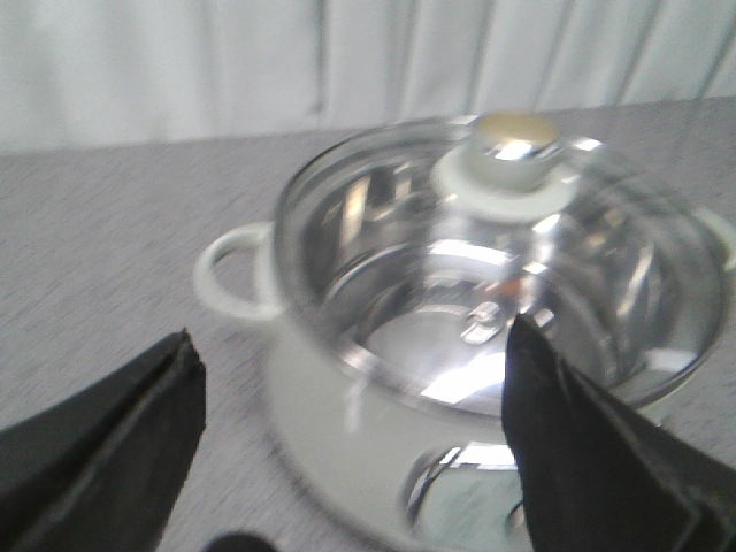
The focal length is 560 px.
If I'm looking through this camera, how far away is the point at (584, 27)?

0.68 m.

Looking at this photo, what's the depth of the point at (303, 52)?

0.61 m.

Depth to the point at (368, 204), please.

0.38 m.

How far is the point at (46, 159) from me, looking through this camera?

0.60 m.

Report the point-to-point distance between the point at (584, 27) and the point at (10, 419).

0.69 m.

